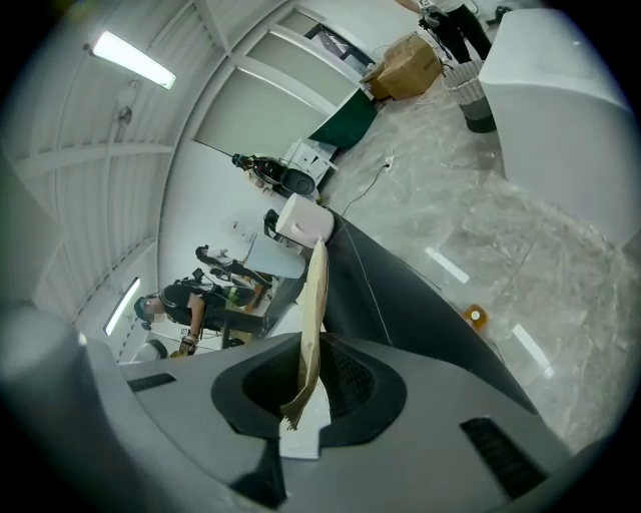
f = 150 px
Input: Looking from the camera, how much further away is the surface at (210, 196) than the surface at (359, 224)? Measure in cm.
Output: 97 cm
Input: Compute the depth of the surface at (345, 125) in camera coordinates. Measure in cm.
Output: 188 cm
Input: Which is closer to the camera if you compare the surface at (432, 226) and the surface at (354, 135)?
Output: the surface at (432, 226)
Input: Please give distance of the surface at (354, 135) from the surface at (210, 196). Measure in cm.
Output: 276 cm
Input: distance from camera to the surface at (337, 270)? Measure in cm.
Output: 24 cm
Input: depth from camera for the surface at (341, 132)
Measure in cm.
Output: 196 cm
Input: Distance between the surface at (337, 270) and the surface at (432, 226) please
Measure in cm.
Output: 92 cm
